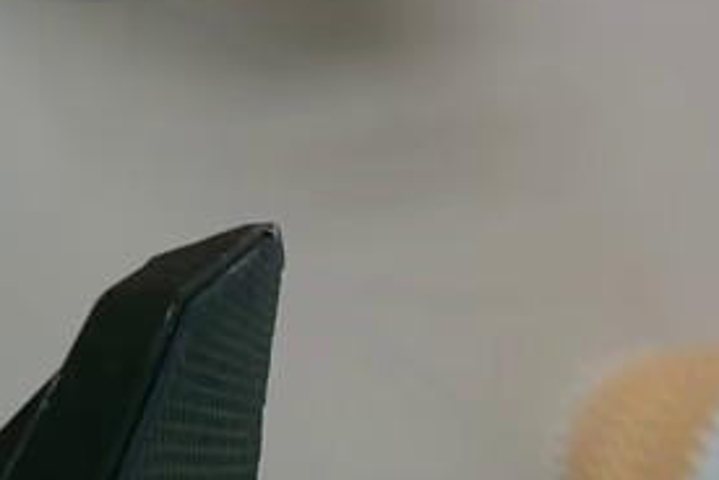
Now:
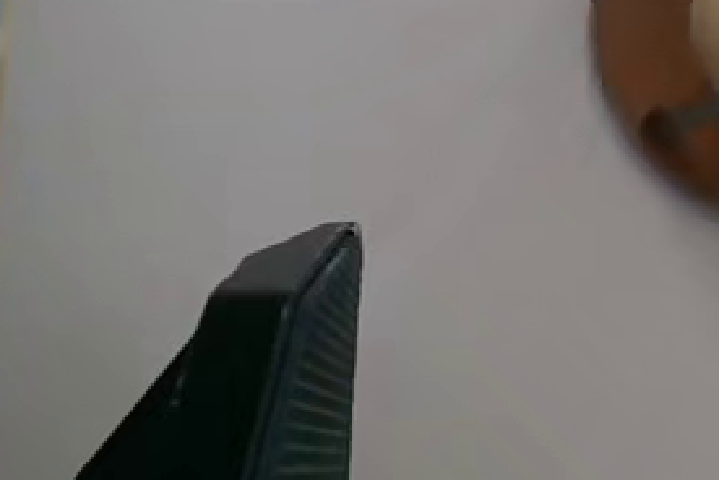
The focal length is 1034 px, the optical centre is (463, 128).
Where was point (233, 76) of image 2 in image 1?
out of view
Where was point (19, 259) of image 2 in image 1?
out of view
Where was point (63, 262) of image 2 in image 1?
out of view
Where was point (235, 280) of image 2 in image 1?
on the gripper
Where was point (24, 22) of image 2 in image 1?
out of view
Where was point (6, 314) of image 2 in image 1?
out of view
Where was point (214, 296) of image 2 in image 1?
on the gripper
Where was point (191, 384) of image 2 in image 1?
on the gripper
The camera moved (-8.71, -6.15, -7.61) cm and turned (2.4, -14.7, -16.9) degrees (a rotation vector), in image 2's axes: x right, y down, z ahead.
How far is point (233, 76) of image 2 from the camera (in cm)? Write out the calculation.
Same point in image 1: out of view, so can't triangulate
Estimated depth ≈ 27.3 cm
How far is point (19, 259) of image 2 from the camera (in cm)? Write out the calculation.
Same point in image 1: out of view, so can't triangulate
Estimated depth ≈ 26.1 cm
